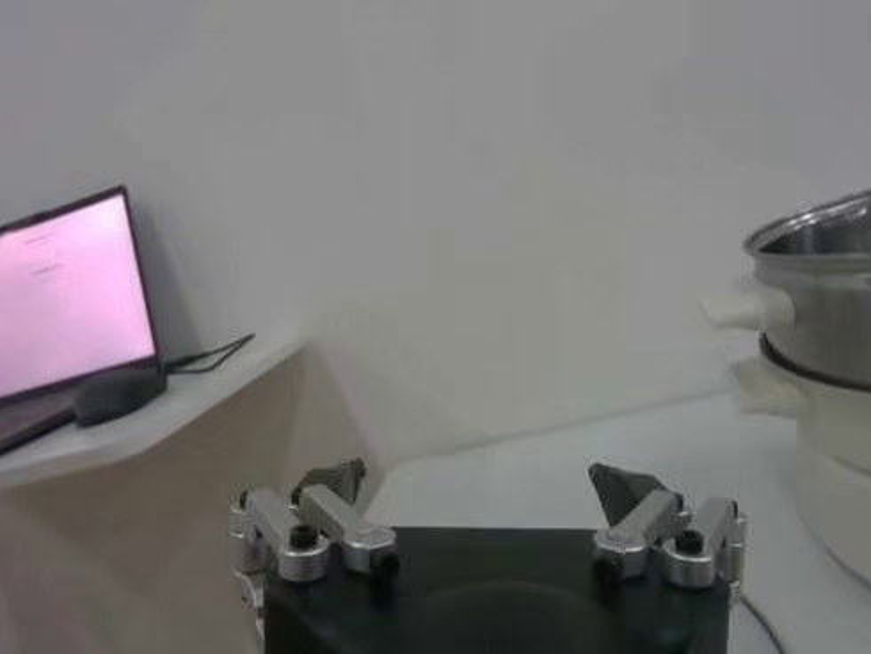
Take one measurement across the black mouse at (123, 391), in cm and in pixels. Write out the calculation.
Physical size ≈ 9.3 cm
Endpoints: (75, 407), (166, 377)
Size in the image = √((166 − 75)² + (407 − 377)²) = 96 px
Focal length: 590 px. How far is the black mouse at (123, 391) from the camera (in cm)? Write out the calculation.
Depth = focal length × physical size / size in the image = 590 × 9.3 / 96 = 57.2 cm
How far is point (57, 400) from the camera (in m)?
0.690
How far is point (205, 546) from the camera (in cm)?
88.6
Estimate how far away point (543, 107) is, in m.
0.670
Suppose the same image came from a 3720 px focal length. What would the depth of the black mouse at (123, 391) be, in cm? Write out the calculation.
Depth = focal length × physical size / size in the image = 3720 × 9.3 / 96 = 360.4 cm
